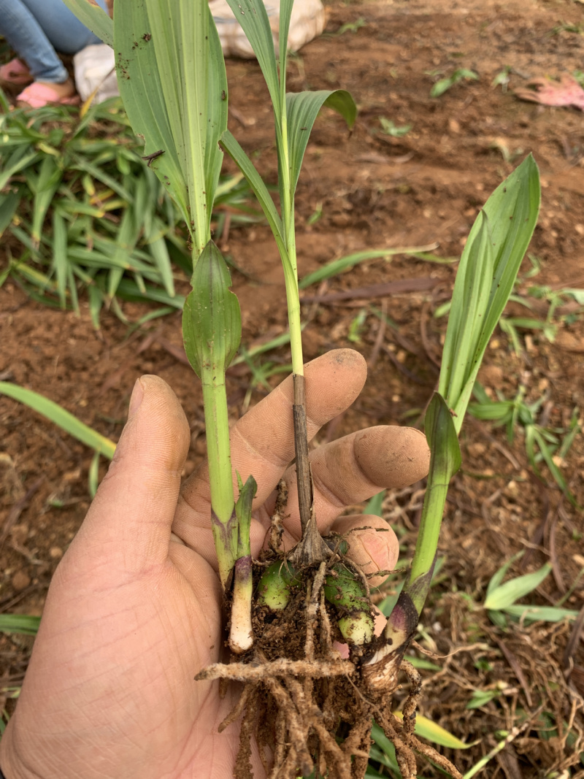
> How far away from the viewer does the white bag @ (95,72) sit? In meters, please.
~2.32 meters
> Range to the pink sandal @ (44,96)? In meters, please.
~2.25 meters
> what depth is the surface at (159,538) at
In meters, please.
~0.98 meters
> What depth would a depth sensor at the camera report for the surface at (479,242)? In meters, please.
~1.05 meters
